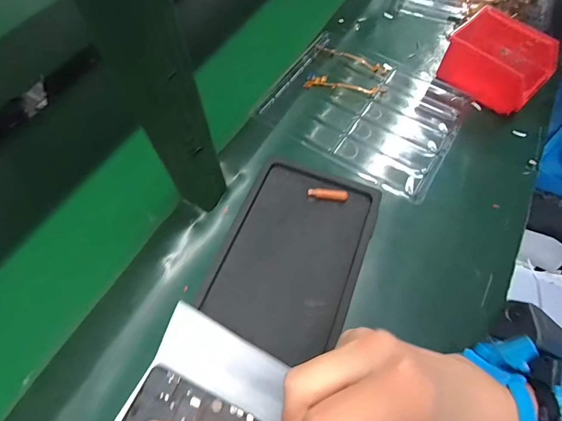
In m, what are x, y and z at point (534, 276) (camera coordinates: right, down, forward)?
(0.524, 0.136, 0.688)

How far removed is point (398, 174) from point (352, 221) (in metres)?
0.103

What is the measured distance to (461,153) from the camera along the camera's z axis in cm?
46.6

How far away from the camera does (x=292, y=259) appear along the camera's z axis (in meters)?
0.387

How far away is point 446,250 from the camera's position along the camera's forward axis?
1.329 feet

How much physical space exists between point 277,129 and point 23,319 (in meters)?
0.386

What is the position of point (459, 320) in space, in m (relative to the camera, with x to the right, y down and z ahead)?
(0.201, 0.124, 0.372)

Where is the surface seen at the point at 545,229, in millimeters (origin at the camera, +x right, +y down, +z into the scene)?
(524, 37, 660)

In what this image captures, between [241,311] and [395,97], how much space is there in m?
0.398

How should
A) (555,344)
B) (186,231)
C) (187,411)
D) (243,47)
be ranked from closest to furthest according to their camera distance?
(555,344) < (187,411) < (186,231) < (243,47)

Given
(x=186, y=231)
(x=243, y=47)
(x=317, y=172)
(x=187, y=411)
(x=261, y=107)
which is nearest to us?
(x=187, y=411)

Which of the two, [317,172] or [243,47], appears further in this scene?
[243,47]

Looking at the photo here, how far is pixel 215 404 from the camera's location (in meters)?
0.319

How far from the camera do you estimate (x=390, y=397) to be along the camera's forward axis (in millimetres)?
159

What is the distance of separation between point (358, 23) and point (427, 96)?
7.70 inches

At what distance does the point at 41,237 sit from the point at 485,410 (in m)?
0.474

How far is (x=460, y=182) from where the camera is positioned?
1.459 feet

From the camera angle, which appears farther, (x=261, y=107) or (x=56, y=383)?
(x=261, y=107)

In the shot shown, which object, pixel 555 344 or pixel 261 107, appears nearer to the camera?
pixel 555 344

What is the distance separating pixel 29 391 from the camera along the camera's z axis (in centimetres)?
32.3

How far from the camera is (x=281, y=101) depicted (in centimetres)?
50.6

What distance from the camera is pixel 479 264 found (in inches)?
15.61

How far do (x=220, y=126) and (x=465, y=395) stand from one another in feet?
1.940
